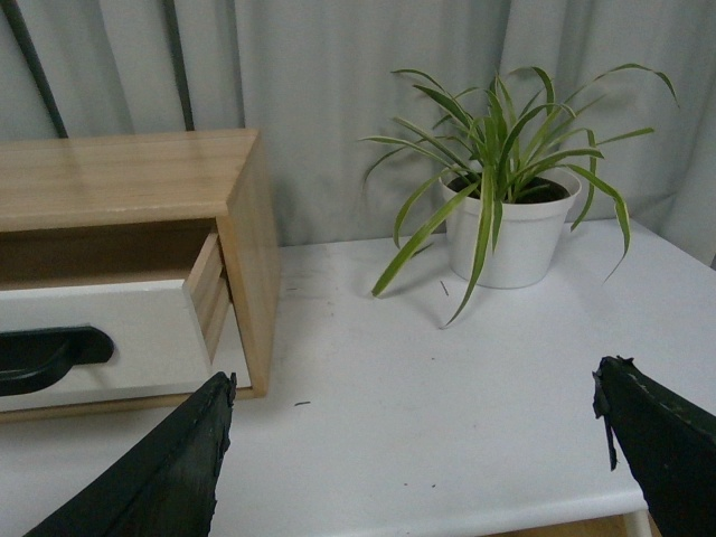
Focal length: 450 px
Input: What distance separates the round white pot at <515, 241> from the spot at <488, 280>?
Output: As the crow flies, the round white pot at <515, 241> to the spot at <488, 280> is 7.0 centimeters.
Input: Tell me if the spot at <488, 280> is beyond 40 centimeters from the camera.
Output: Yes.
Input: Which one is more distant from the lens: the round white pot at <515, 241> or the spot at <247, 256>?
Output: Comparing the spot at <247, 256> and the round white pot at <515, 241>, the more distant object is the round white pot at <515, 241>.
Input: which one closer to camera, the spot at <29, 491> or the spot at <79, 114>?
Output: The nearer to the camera, of the spot at <29, 491> and the spot at <79, 114>, is the spot at <29, 491>.
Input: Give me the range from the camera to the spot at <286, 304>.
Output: From the look of it, the spot at <286, 304> is 59.3 centimeters from the camera.
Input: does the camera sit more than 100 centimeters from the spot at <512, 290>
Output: No.
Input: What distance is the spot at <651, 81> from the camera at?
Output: The range from the camera to the spot at <651, 81> is 62.1 centimeters.
